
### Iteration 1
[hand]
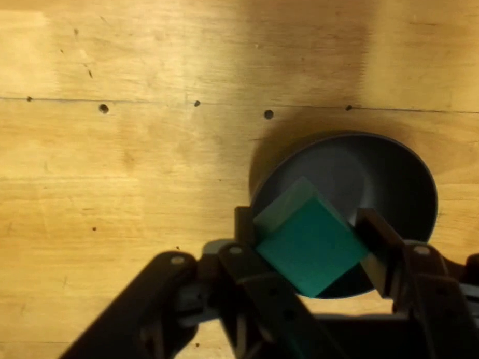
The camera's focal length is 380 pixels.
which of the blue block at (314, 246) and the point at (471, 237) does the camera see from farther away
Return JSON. {"value": "point at (471, 237)"}
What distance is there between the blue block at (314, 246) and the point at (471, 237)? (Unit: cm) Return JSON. {"value_cm": 36.3}
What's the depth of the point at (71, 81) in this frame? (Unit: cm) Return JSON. {"value_cm": 35.3}

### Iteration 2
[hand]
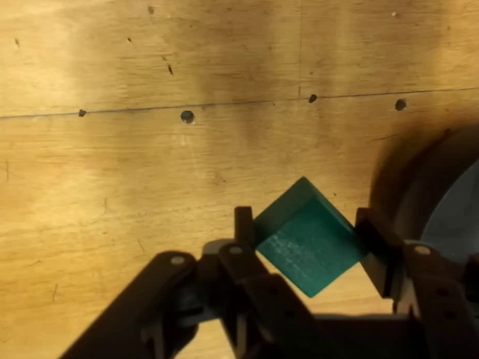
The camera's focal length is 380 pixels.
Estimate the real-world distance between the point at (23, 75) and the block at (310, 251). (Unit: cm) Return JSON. {"value_cm": 20.3}
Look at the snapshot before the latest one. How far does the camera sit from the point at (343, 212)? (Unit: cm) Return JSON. {"value_cm": 40.3}
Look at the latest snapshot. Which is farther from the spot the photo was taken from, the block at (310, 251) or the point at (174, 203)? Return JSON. {"value": "point at (174, 203)"}
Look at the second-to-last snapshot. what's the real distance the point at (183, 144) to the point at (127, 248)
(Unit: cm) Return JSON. {"value_cm": 14.1}
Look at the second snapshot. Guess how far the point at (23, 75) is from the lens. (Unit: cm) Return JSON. {"value_cm": 23.3}
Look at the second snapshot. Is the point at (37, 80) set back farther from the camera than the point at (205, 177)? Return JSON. {"value": false}
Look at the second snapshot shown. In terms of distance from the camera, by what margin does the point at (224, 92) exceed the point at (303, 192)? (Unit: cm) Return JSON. {"value_cm": 10.4}
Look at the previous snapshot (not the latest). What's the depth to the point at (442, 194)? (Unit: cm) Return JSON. {"value_cm": 40.4}
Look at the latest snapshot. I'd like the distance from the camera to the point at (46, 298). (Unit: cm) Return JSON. {"value_cm": 29.7}
